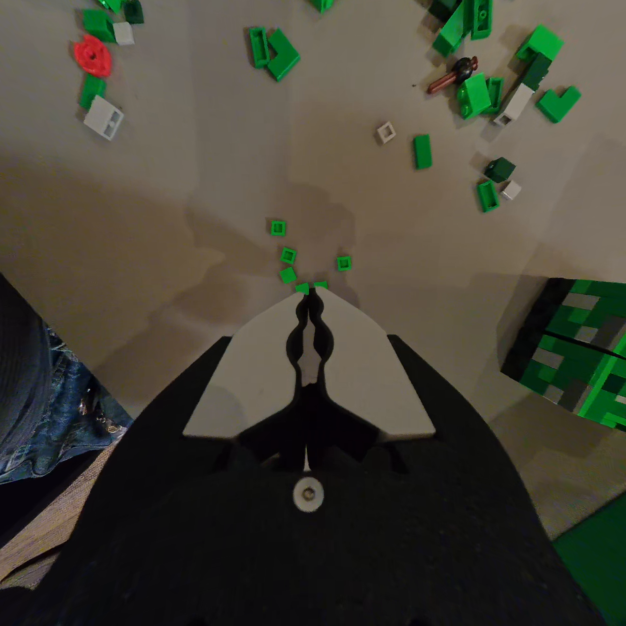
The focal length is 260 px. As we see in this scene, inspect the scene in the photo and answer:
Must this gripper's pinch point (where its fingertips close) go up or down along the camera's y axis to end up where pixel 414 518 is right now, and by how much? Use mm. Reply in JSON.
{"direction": "down", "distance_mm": 46}

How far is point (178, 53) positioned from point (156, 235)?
94mm

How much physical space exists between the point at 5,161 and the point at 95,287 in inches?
3.13

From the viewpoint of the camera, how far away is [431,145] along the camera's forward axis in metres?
0.148

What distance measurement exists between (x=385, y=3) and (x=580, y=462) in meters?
0.311

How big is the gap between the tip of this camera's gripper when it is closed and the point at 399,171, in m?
0.088

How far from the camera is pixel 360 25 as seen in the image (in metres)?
0.136

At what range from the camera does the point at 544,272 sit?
16.2 centimetres

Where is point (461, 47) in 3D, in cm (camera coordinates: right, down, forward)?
(7.8, -14.0, 13.8)

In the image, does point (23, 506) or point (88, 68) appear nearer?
point (88, 68)

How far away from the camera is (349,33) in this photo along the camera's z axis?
13.7cm

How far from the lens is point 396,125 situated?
146 mm

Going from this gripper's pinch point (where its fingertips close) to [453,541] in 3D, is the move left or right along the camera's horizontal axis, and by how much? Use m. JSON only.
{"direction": "right", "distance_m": 0.025}

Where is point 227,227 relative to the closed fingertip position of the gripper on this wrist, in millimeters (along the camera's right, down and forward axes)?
(-49, -41, 11)

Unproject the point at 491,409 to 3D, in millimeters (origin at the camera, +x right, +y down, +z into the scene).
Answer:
(122, 66, 180)

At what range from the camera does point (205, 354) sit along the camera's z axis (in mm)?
87

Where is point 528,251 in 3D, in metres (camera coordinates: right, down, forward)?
(0.131, -0.038, 0.160)

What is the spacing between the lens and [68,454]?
1.111ft

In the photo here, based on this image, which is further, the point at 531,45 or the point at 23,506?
the point at 23,506

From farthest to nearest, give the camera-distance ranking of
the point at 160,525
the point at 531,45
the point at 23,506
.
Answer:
the point at 23,506
the point at 531,45
the point at 160,525

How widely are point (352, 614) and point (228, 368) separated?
6.1 cm

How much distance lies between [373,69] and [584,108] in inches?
4.66

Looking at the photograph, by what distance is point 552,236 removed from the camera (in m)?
0.158

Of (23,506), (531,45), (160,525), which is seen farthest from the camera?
(23,506)

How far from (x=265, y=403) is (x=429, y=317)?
13.1 cm

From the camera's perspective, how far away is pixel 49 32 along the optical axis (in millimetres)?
134
